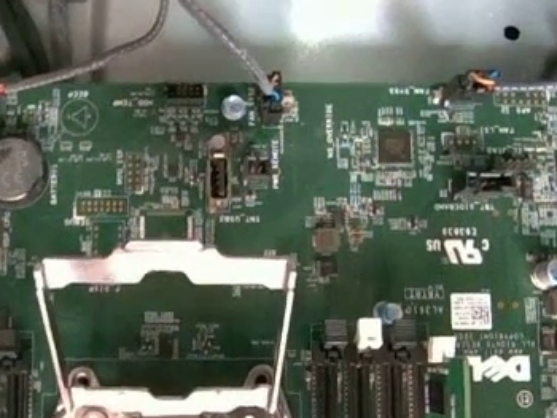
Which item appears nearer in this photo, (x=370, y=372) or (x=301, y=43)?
(x=370, y=372)

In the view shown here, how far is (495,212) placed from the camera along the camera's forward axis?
0.213m

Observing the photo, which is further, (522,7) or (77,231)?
(522,7)

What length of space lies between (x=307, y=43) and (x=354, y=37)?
0.017 metres

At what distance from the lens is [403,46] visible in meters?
0.237

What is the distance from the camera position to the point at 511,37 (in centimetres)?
24.2

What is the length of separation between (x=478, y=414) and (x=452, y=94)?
0.331 ft

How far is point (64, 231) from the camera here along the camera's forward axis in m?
0.193

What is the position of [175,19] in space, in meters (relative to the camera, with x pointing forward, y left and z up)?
(0.229, 0.037, 0.067)

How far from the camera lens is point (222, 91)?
20.9cm

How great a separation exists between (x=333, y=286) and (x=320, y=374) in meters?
0.028

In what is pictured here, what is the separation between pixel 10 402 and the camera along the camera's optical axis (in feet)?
0.579

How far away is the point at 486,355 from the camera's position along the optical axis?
7.98 inches

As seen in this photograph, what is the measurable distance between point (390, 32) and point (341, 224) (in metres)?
0.077

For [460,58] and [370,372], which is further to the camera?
[460,58]

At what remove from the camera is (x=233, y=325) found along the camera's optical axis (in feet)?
0.636

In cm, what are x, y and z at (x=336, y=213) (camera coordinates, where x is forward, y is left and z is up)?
(20.5, -1.8, -0.2)
